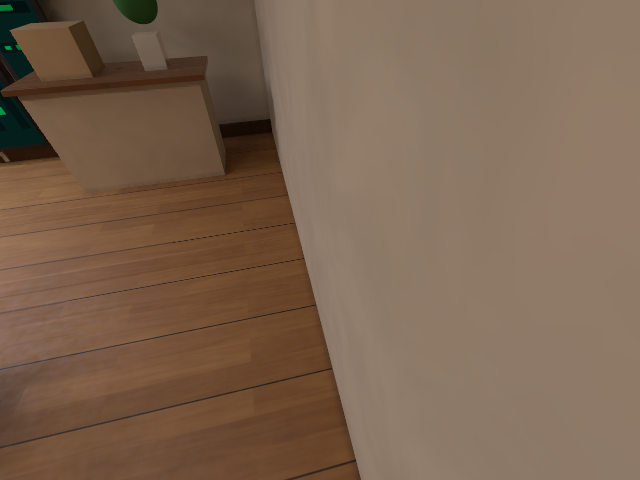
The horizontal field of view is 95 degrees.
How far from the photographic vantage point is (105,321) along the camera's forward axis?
171.3 cm

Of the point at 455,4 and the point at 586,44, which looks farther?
the point at 455,4

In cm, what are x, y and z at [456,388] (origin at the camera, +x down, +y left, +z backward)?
(16.8, -15.4, -33.0)

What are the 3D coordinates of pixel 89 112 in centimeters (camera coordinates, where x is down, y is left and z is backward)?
(-97.9, 177.0, -224.5)

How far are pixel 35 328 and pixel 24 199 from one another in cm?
161.8

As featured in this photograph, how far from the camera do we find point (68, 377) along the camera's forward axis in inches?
58.51

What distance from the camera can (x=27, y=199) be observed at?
2.614 metres

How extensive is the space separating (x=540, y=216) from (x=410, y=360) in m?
0.329

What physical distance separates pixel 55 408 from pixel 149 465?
58.2 cm

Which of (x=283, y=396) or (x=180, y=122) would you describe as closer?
(x=283, y=396)

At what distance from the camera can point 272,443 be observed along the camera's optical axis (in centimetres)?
126.8

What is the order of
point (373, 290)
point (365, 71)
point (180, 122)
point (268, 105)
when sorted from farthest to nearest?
point (268, 105) > point (180, 122) > point (373, 290) > point (365, 71)

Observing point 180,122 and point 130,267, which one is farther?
point 180,122

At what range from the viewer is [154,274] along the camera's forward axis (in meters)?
1.962

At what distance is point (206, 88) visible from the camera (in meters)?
2.589

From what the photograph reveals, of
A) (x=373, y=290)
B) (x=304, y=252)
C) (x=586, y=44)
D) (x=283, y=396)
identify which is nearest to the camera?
(x=586, y=44)

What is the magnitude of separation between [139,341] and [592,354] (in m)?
1.920

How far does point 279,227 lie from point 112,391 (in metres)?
1.383

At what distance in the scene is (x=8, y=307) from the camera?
179.6 cm

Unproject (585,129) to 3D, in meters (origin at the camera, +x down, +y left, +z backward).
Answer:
(-0.059, -0.141, -0.156)

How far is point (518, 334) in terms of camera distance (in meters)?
0.226

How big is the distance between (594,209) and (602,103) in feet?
0.176

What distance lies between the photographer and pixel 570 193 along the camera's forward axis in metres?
0.169
